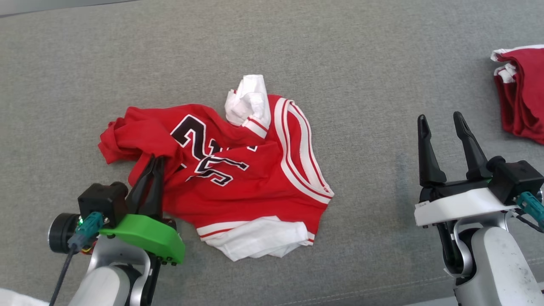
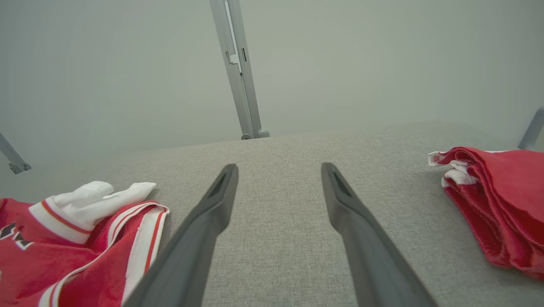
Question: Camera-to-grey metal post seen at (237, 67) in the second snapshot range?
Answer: 62.4 centimeters

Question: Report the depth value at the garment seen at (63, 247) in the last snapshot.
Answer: 17.6 centimeters

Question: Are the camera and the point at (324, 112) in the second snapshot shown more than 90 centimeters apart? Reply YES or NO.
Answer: NO

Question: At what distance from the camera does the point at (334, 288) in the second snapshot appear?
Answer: 16.6 centimeters

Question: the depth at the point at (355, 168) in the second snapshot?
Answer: 28.8 centimeters

